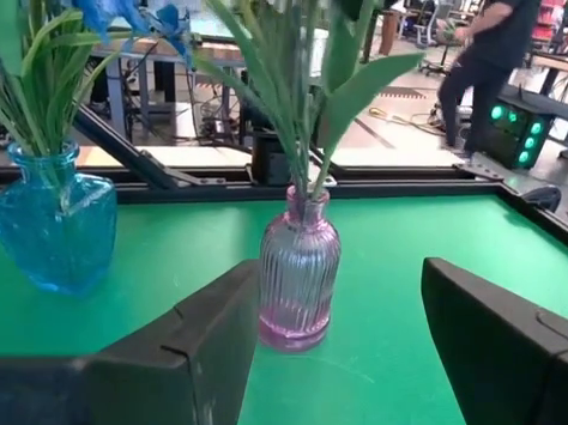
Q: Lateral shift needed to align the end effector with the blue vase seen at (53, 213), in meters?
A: Left by 0.195 meters.
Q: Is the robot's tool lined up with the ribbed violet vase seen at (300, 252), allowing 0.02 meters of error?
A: No.
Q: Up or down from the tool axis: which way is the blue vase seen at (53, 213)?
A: Down.
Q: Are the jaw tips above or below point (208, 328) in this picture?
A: Above.
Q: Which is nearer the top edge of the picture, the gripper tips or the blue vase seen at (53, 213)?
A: The blue vase seen at (53, 213).
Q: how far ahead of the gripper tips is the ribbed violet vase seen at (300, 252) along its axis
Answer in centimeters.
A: Around 12.9 centimeters.
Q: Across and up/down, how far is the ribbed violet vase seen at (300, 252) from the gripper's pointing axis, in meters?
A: Left by 0.012 meters / down by 0.055 meters.
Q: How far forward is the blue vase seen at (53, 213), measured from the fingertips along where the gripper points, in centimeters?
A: Around 17.2 centimeters.
